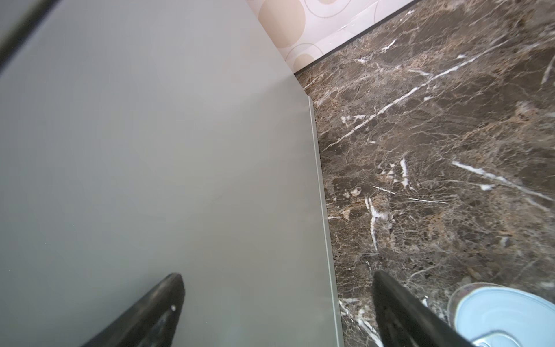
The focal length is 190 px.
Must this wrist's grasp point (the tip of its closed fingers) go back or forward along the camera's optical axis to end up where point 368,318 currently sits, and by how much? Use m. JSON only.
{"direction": "forward", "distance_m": 0.153}

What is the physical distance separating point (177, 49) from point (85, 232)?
0.381 feet

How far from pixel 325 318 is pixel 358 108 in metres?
0.32

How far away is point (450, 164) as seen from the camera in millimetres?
253

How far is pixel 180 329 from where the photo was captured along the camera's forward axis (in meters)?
0.11

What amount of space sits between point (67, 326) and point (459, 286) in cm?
31.8

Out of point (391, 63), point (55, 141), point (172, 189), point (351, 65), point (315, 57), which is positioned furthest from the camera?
point (315, 57)

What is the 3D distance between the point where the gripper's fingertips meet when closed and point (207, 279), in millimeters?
57

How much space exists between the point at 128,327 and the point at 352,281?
0.906 feet

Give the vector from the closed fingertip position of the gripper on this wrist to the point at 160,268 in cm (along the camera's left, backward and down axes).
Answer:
(6.1, -1.0, -0.2)

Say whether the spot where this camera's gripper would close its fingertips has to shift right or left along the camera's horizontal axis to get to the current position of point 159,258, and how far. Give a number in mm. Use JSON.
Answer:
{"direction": "left", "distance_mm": 62}

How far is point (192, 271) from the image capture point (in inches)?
4.70

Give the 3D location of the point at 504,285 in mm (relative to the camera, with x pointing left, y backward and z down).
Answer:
(-229, -195, 107)

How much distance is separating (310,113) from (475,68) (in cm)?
24.6

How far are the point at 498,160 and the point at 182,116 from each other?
1.113ft

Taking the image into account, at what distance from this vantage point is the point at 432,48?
319mm

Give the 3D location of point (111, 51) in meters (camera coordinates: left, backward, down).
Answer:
(0.087, -0.101, -0.059)

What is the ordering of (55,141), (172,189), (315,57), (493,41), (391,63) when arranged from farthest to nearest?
1. (315,57)
2. (391,63)
3. (493,41)
4. (172,189)
5. (55,141)

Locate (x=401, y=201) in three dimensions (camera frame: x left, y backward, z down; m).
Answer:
(-0.173, -0.270, 0.039)

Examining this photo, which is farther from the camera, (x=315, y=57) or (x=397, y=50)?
(x=315, y=57)

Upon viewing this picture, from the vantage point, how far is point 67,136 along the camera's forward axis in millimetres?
83

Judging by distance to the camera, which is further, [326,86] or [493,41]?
[326,86]

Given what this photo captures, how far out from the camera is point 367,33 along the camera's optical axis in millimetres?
406

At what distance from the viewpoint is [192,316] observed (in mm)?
113

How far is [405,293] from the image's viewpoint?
0.07 metres

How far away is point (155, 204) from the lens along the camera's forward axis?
10.8 cm
